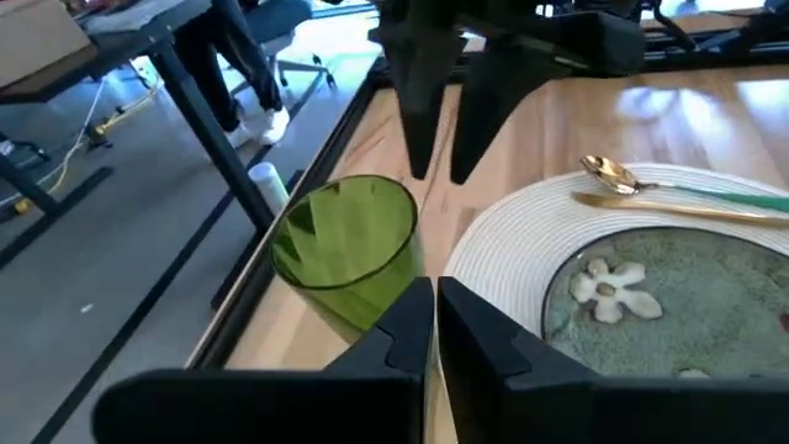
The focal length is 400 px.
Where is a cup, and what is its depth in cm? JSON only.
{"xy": [347, 252], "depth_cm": 27.0}
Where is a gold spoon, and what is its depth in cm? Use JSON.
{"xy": [598, 201], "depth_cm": 41.0}
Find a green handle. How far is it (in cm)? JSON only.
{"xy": [771, 202], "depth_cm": 36.5}
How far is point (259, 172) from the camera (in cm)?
149.7
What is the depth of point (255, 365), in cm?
36.7
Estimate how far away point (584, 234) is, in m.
0.385
